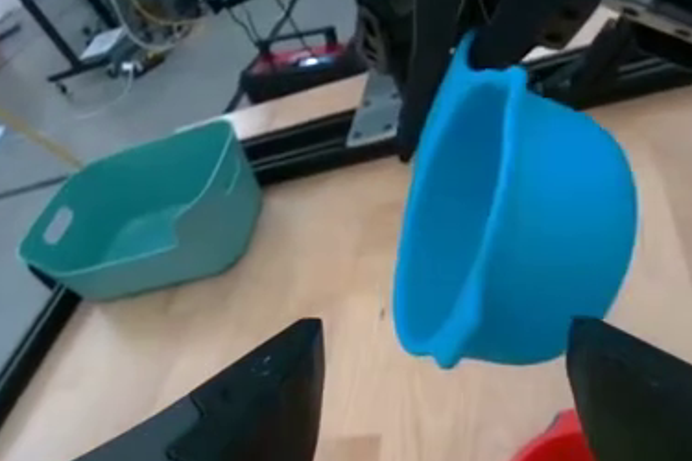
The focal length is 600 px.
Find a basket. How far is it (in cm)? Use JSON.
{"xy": [148, 211], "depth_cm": 63.5}
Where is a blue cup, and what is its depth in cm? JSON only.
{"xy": [517, 211], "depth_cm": 10.8}
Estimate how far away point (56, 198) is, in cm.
58.3
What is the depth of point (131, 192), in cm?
62.4
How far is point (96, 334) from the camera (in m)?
0.539
